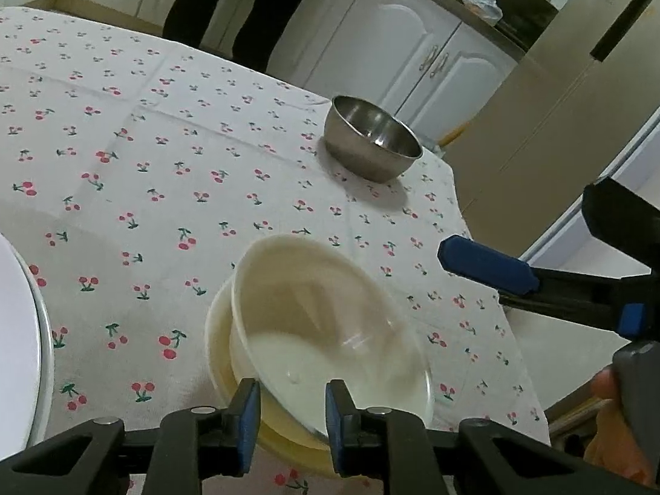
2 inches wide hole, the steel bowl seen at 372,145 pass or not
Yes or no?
No
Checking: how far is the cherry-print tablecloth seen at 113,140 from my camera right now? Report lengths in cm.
Somewhere near 25.8 centimetres.
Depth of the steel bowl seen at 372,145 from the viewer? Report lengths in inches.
13.6 inches.
